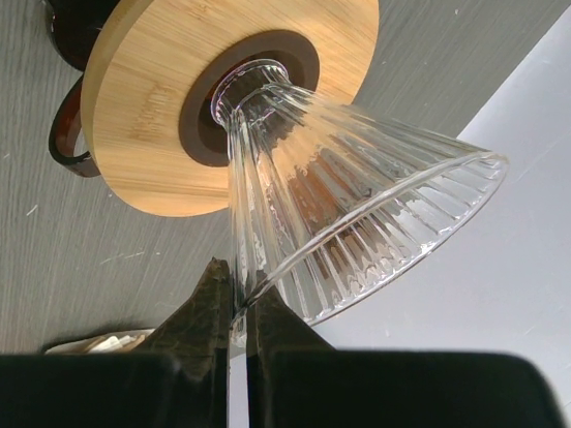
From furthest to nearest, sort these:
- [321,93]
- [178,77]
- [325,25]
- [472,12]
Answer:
[472,12]
[321,93]
[325,25]
[178,77]

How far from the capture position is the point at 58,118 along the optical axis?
17.1cm

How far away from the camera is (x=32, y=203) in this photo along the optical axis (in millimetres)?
262

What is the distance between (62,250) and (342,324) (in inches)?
23.71

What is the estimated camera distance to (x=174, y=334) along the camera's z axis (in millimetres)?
81

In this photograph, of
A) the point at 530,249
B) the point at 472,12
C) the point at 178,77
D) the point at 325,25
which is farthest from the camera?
the point at 530,249

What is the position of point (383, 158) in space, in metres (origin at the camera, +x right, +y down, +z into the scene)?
(0.025, -0.014, 0.118)

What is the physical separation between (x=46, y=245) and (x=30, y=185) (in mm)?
62

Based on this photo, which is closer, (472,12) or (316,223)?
(316,223)

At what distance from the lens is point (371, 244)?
0.538ft

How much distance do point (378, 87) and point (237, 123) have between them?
0.274 metres

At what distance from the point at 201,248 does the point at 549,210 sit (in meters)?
0.433

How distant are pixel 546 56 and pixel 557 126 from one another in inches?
3.31

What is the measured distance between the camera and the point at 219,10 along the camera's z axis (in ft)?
0.418

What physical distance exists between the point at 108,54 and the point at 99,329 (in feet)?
1.236

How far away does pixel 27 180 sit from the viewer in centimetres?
24.7

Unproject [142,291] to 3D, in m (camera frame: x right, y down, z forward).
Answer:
(-0.139, 0.075, 0.425)

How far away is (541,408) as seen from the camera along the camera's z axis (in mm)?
33

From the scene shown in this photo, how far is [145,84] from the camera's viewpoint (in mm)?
131

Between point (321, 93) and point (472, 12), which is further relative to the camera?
point (472, 12)

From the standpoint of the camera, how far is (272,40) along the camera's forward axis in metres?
0.148

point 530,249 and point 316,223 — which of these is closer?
point 316,223

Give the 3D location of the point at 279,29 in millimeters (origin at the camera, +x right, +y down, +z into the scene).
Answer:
(-2, -61, 147)
